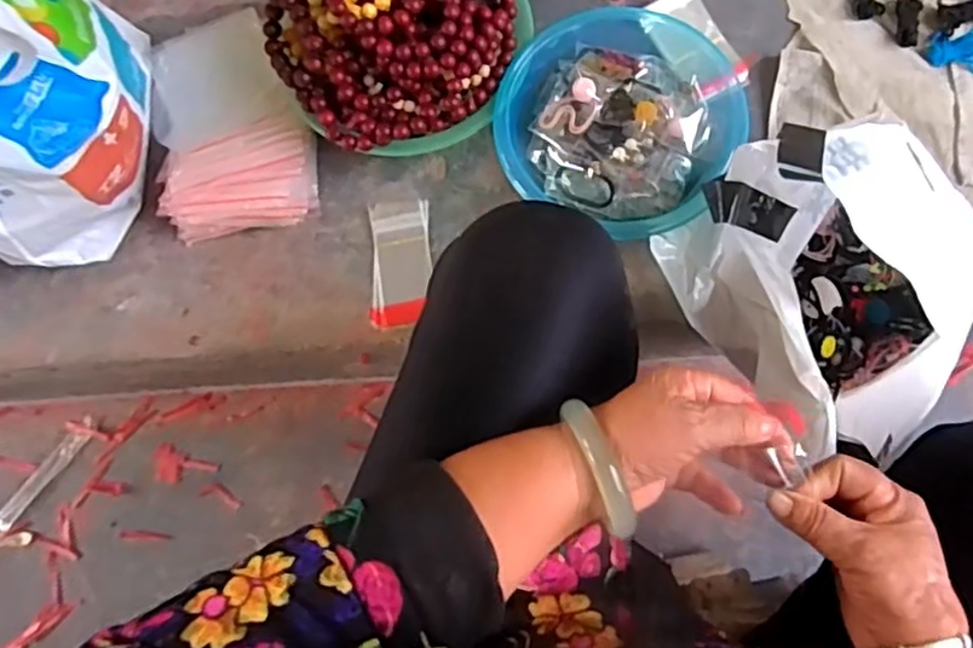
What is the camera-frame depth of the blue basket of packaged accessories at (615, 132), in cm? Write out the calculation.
Edge pixels: (490, 123), (752, 123)
Actual size parallel to the image plane ~ 24.9 cm
Size in pixels = 752 - 490 = 262 px
Focal length ~ 740 px
Depth = focal length * actual size / size in pixels = 740 * 24.9 / 262 = 70.3 cm
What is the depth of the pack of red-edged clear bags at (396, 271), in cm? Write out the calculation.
Edge pixels: (399, 198), (401, 327)
Actual size parallel to the image plane ~ 12.2 cm
Size in pixels = sqrt((401 - 399)**2 + (327 - 198)**2) = 129 px
Depth = focal length * actual size / size in pixels = 740 * 12.2 / 129 = 70.0 cm
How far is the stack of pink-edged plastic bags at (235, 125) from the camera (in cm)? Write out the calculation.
Edge pixels: (238, 10), (238, 233)
Actual size parallel to the image plane ~ 21.8 cm
Size in pixels = 233 - 10 = 223 px
Depth = focal length * actual size / size in pixels = 740 * 21.8 / 223 = 72.3 cm
